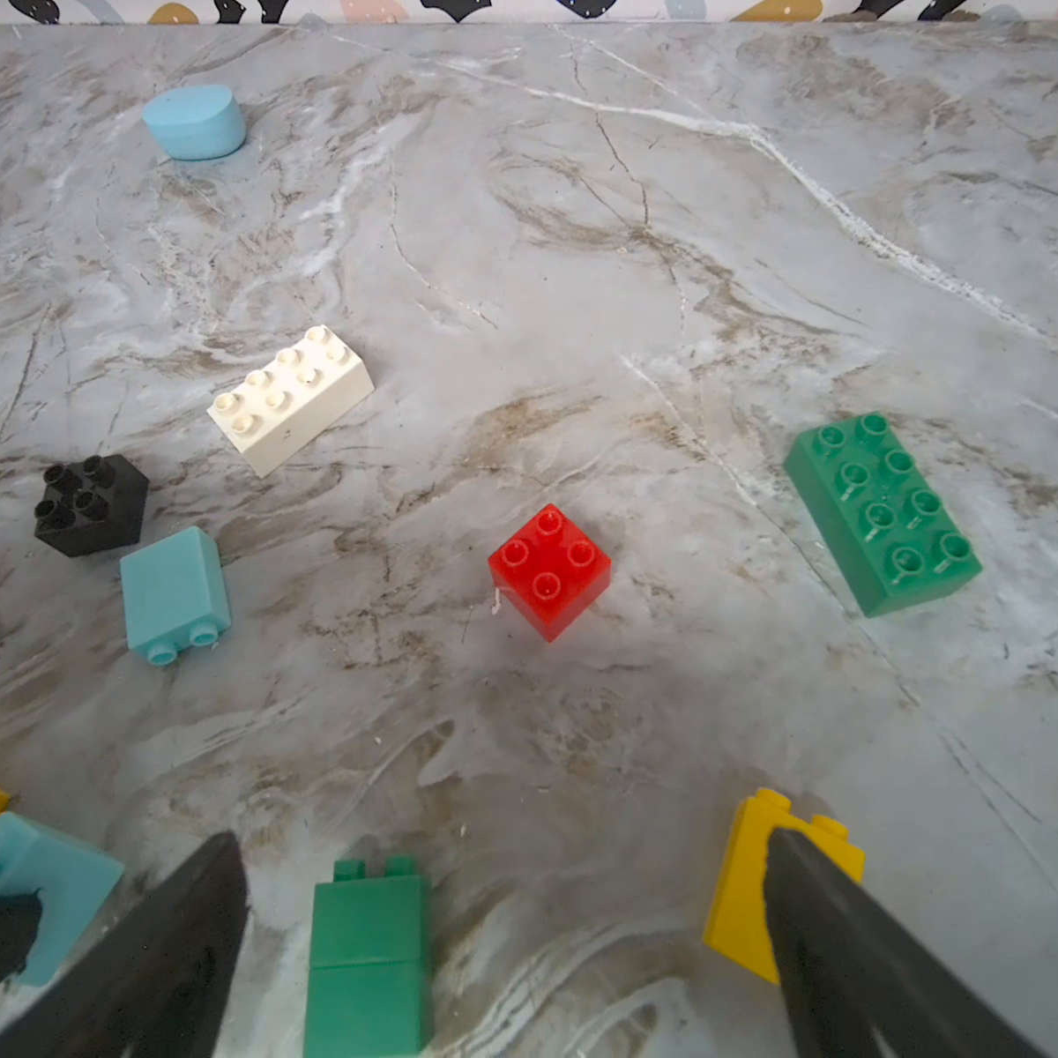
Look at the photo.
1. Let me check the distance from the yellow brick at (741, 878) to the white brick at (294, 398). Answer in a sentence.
The actual distance between the yellow brick at (741, 878) and the white brick at (294, 398) is close to 0.23 m.
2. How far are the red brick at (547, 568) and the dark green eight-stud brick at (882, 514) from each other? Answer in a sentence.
In the real scene, the red brick at (547, 568) and the dark green eight-stud brick at (882, 514) are separated by 0.11 m, point to point.
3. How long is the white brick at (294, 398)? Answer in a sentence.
In the real world, the longest dimension of the white brick at (294, 398) is about 0.06 m.
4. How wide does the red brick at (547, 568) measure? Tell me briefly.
For the red brick at (547, 568), the width is 0.03 m.
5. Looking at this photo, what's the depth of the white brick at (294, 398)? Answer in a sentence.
The estimated depth of the white brick at (294, 398) from the camera is 0.26 m.
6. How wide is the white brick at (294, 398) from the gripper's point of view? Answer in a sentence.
The span of the white brick at (294, 398) from edge to edge is 0.04 m.
